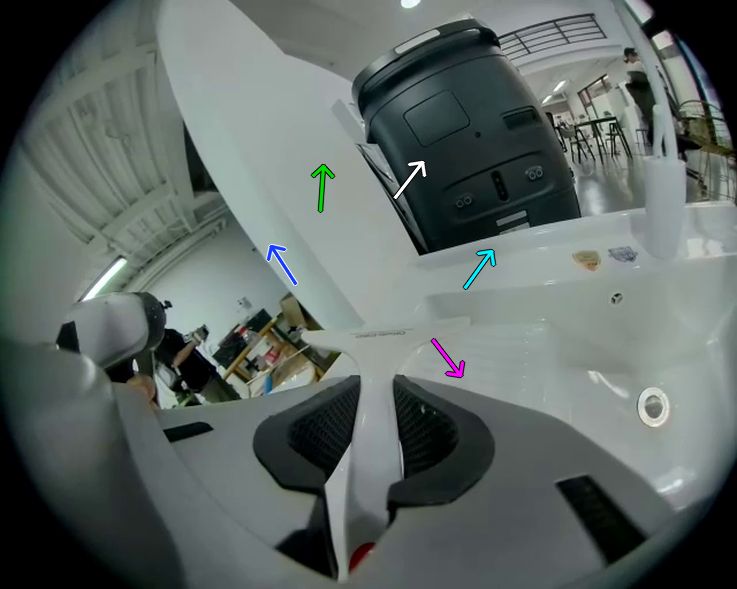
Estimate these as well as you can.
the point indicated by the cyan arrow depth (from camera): 27 centimeters.
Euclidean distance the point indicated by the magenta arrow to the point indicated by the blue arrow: 38 centimeters.
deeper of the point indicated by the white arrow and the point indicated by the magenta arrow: The point indicated by the white arrow.
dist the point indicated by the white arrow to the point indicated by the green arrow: 33 centimeters.
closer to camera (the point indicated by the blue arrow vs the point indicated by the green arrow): The point indicated by the green arrow.
